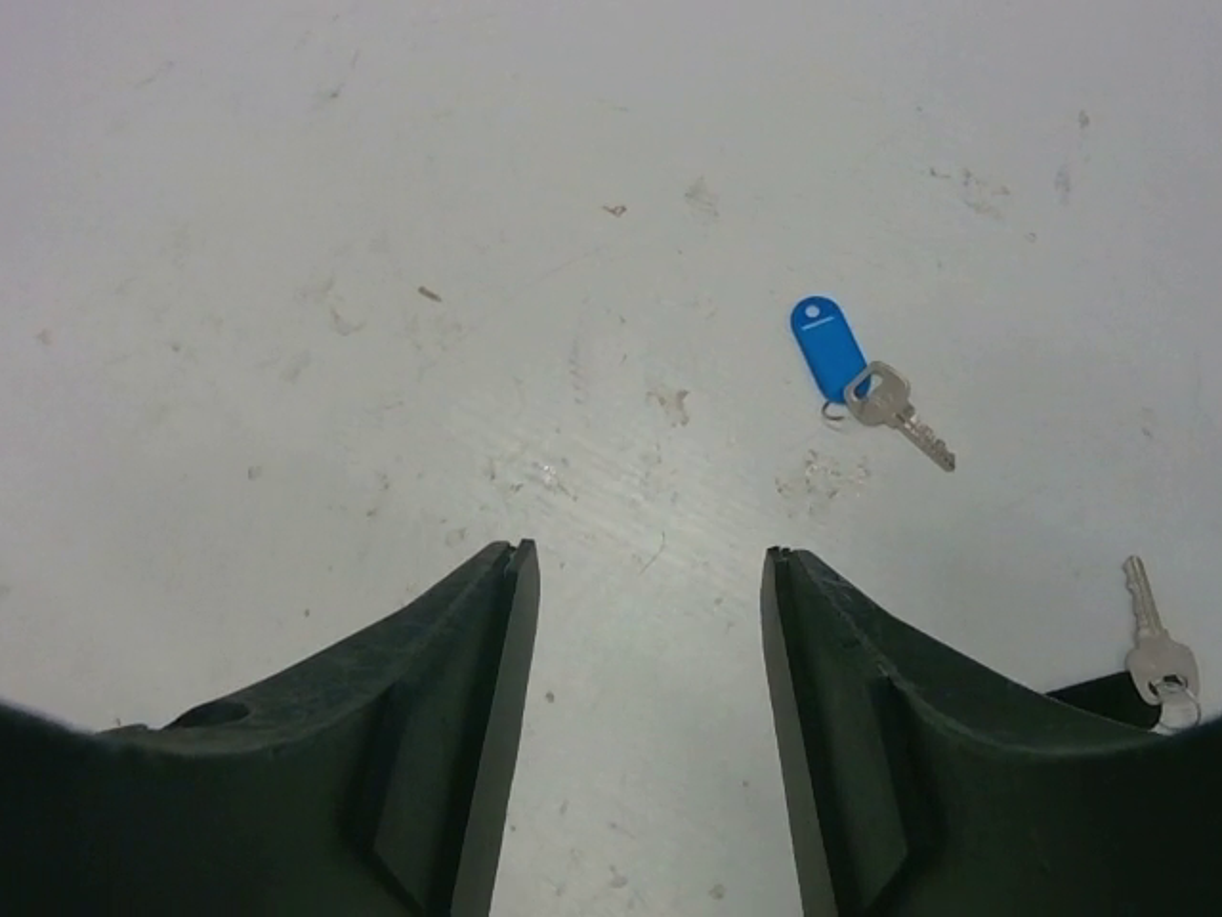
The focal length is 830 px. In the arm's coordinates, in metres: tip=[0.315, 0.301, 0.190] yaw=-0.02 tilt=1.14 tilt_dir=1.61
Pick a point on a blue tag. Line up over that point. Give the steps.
Blue tag: at (821, 333)
Where the gripper would land: (716, 624)
Error right in the image ≈ 0.047 m
Error up in the image ≈ 0.117 m
Image right, in the arm's axes = (cos(yaw), sin(yaw)) = (cos(-0.02), sin(-0.02)) = (1.000, -0.020)
Image up, in the arm's axes = (-sin(yaw), cos(yaw)) = (0.020, 1.000)
Move = error right × image right + error up × image up = 0.047 × (1.000, -0.020) + 0.117 × (0.020, 1.000) = (0.049, 0.116) m
New position = tip + move = (0.315, 0.301) + (0.049, 0.116) = (0.364, 0.417) m
Length of the move = √(0.049² + 0.116²) = 0.126 m
Lined up to begin with (within 0.02 m)? 0.126 ≥ 0.02, so no
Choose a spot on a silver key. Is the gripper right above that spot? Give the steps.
Silver key: at (884, 409)
Where the gripper would land: (716, 624)
Error right in the image ≈ 0.069 m
Error up in the image ≈ 0.083 m
Image right, in the arm's axes = (cos(yaw), sin(yaw)) = (cos(-0.02), sin(-0.02)) = (1.000, -0.020)
Image up, in the arm's axes = (-sin(yaw), cos(yaw)) = (0.020, 1.000)
Move = error right × image right + error up × image up = 0.069 × (1.000, -0.020) + 0.083 × (0.020, 1.000) = (0.071, 0.082) m
New position = tip + move = (0.315, 0.301) + (0.071, 0.082) = (0.386, 0.383) m
Length of the move = √(0.071² + 0.082²) = 0.108 m
Lined up (within 0.02 m)? 0.108 ≥ 0.02, so no
